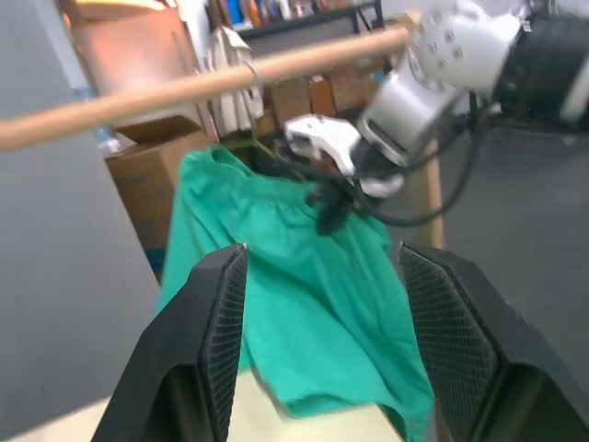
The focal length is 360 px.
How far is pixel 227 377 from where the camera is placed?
74 millimetres

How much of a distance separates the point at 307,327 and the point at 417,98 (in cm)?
24.2

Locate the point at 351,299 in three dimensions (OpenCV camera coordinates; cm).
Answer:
(5.9, 8.0, 37.8)

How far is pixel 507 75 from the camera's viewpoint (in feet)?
0.786

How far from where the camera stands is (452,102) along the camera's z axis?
10.72 inches

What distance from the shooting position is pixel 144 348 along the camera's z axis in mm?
64

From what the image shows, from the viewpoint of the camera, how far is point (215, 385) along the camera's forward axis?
6.7cm

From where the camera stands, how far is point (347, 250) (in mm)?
369

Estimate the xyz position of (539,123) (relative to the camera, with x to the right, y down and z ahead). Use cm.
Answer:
(17.1, -6.9, 25.0)

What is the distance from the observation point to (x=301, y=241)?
1.256ft

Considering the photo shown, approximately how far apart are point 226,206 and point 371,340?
0.208 meters

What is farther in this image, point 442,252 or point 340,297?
point 340,297

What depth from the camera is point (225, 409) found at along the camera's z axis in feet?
0.239

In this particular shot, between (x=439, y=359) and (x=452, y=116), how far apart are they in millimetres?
249

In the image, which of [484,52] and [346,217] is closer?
[484,52]

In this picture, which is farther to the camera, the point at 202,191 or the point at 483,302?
the point at 202,191

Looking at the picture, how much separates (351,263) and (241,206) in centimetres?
13.0

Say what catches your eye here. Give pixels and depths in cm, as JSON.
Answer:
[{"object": "teal-green soft fabric shorts", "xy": [304, 303], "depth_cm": 39.1}]
